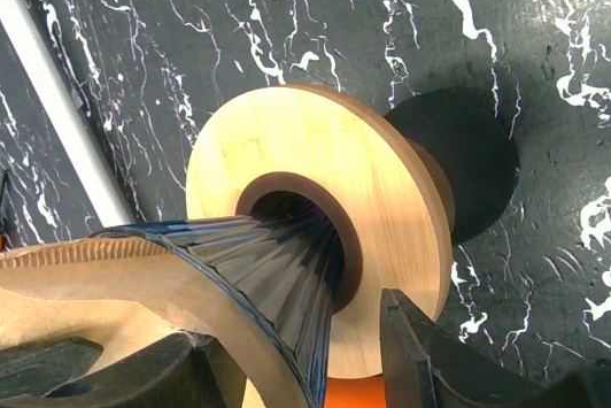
### Sideways adjustment for the blue ribbed dripper?
1.4 centimetres to the left

### Need depth of the blue ribbed dripper from the camera.
roughly 15.9 centimetres

